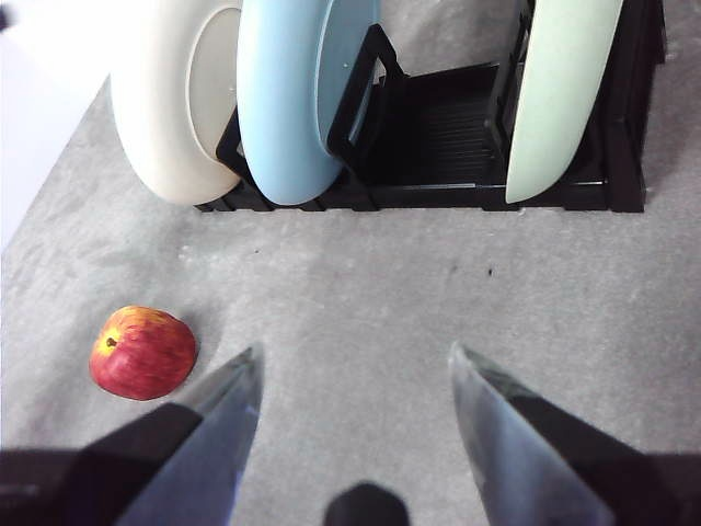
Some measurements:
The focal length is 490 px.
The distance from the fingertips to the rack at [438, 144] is 10.6in.
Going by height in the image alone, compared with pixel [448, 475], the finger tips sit higher.
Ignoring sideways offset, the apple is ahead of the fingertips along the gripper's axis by 8.1in.
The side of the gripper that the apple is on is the left.
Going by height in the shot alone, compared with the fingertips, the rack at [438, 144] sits higher.
